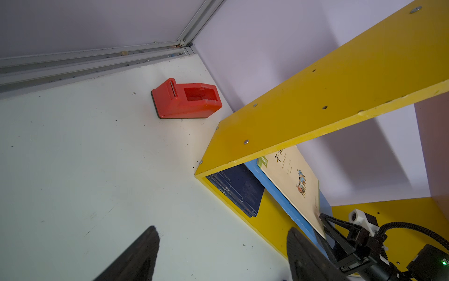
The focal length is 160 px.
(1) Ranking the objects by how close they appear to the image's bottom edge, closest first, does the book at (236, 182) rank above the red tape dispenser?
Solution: Yes.
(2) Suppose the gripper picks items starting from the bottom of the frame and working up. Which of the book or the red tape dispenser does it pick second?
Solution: The red tape dispenser.
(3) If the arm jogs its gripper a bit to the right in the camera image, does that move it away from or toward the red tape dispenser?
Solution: Away from.
